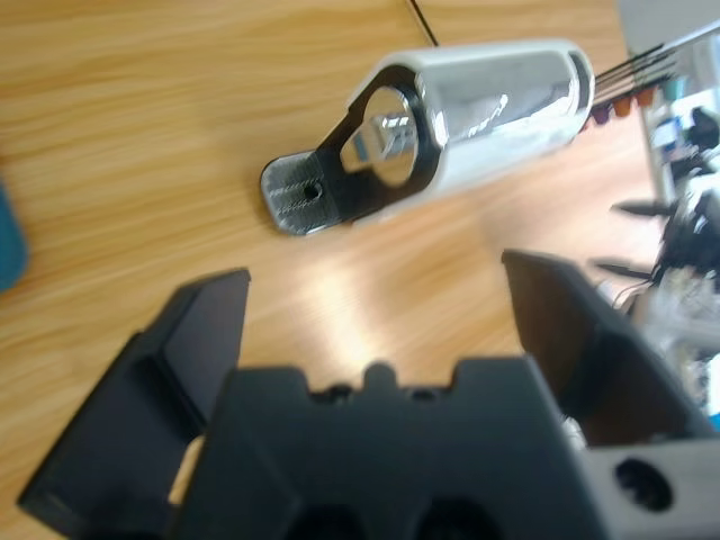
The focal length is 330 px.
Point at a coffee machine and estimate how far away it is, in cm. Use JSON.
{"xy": [441, 120], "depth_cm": 22.2}
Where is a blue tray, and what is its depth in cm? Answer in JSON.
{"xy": [14, 250], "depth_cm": 26.8}
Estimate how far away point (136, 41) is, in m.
0.310
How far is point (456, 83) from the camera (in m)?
0.225
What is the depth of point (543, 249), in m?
0.617
